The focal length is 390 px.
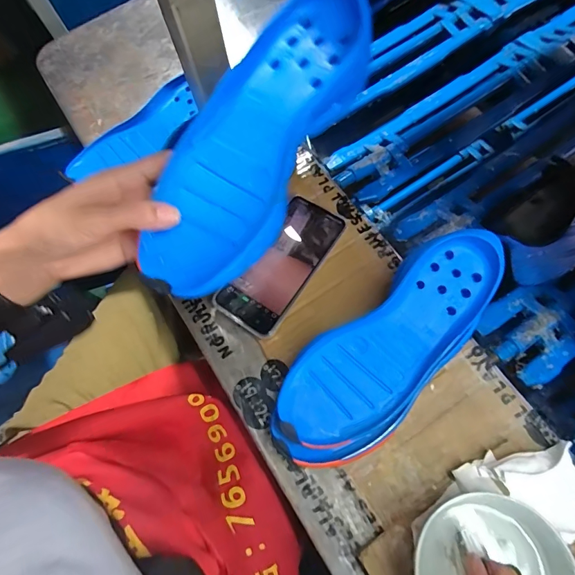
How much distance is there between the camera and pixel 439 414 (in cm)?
38.2

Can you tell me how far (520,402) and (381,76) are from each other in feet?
1.583

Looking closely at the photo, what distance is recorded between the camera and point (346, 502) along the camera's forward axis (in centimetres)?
36.8

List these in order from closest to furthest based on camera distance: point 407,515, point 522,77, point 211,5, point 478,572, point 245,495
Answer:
point 478,572, point 211,5, point 407,515, point 245,495, point 522,77

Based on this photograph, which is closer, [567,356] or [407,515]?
[407,515]

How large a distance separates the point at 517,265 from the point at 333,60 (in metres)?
0.317

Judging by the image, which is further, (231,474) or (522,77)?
(522,77)

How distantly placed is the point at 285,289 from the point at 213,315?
87 millimetres

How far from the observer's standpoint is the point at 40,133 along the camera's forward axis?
62.3 cm

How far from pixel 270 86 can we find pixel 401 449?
332 mm

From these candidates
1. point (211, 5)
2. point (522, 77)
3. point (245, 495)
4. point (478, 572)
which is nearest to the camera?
point (478, 572)

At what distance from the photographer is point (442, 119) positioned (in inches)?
21.54

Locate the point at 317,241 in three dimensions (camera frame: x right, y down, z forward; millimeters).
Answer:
(32, -52, 430)

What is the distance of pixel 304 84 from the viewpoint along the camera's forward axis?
0.260 m

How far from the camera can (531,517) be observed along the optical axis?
299mm

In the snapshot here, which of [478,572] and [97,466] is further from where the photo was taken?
[97,466]

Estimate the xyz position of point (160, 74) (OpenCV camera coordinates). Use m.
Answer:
(-0.191, -0.321, 0.568)

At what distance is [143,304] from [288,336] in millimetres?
282

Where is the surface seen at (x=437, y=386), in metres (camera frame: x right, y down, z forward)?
(0.147, 0.096, 0.390)

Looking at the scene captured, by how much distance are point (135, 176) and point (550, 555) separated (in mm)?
407

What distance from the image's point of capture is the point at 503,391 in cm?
38.4

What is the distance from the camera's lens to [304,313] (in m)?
0.422

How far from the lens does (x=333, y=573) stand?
0.349m
